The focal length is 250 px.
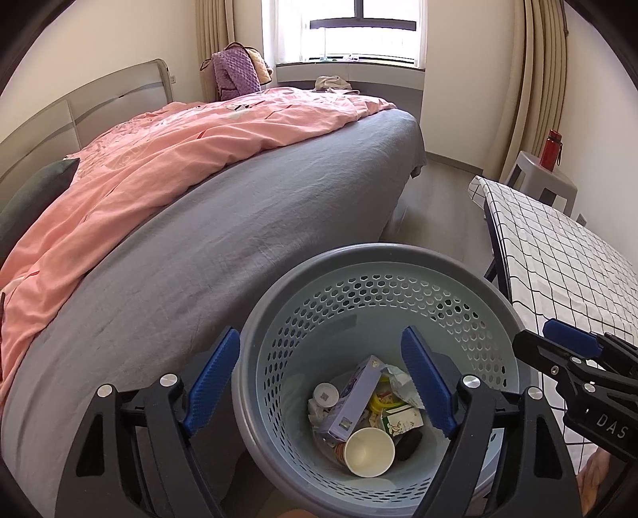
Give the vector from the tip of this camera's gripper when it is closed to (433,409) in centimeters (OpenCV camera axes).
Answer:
(4.0, 1.3, -6.1)

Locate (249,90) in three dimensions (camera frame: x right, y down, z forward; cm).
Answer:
(-49.2, -125.8, 130.1)

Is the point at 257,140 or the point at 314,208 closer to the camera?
the point at 314,208

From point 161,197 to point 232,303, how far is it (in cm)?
19.7

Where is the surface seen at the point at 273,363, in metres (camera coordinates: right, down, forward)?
(-0.044, 0.088, 0.221)

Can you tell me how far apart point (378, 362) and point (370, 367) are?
0.064 feet

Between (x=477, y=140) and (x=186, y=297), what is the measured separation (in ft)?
6.71

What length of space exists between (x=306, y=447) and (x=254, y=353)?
0.681 ft

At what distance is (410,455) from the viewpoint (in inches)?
10.93

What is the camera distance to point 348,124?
570 mm

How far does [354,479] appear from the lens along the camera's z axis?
0.22 metres

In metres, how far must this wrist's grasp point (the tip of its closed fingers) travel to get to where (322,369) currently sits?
0.25

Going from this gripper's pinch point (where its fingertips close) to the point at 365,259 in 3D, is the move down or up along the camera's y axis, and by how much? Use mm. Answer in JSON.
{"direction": "up", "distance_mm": 48}

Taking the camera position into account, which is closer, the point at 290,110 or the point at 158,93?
the point at 290,110

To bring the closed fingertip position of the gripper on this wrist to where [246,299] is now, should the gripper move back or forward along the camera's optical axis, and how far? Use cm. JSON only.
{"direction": "forward", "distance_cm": 10.0}

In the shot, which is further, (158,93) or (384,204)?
(158,93)

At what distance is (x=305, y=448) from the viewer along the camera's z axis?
275 millimetres

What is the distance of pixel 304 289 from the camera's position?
24.3 centimetres

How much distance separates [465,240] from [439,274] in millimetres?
1025

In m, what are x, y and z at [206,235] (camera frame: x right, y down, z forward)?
(-0.127, -0.041, 0.252)

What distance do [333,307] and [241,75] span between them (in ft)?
5.73

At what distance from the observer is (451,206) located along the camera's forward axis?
1268mm

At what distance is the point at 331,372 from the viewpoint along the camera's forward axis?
0.38 m

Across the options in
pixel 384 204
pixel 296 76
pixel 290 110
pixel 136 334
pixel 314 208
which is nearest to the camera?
pixel 136 334

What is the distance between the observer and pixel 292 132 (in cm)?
42.9

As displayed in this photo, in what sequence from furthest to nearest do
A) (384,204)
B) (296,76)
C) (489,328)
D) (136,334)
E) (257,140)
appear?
(296,76), (384,204), (257,140), (489,328), (136,334)

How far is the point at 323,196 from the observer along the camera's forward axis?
0.35 meters
